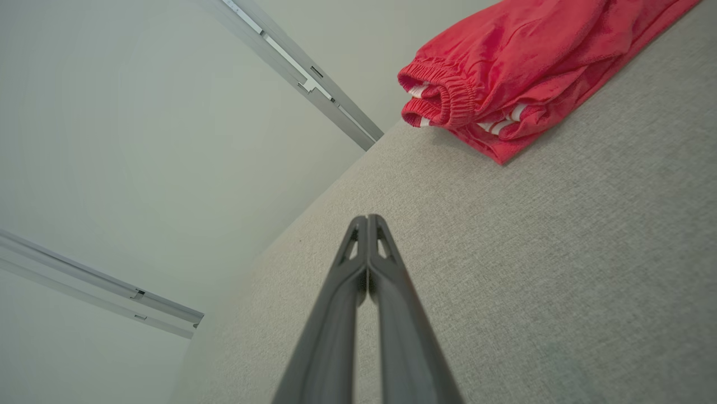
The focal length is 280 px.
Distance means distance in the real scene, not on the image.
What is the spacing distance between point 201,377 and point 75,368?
2.059 ft

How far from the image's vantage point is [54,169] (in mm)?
731

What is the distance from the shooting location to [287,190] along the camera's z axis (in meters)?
0.85

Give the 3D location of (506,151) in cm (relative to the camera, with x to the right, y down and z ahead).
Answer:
(11.8, -4.0, 22.4)

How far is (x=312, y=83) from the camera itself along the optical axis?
68.4 centimetres

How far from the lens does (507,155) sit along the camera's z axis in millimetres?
223

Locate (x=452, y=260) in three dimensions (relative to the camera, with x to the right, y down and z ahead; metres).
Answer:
(0.073, 0.046, 0.217)

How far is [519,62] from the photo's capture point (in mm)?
199

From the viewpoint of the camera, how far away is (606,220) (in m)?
0.16

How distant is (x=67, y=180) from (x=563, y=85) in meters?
1.13

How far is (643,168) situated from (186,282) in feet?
4.05

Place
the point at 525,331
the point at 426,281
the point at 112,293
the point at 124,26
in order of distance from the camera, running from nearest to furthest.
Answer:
1. the point at 525,331
2. the point at 426,281
3. the point at 124,26
4. the point at 112,293

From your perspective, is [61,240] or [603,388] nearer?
[603,388]

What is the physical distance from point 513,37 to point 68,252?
1.33 meters

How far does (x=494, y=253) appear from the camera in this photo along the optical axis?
0.20m

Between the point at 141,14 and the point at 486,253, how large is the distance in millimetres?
789

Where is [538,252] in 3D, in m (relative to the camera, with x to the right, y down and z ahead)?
(0.114, 0.033, 0.177)

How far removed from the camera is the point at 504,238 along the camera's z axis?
197 millimetres

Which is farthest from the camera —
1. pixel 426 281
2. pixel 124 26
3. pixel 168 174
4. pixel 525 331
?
pixel 168 174

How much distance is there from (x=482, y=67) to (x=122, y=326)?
3.964 feet

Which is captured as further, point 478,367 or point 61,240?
point 61,240

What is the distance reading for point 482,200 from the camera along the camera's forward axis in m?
0.23

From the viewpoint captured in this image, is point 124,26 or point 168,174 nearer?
point 124,26
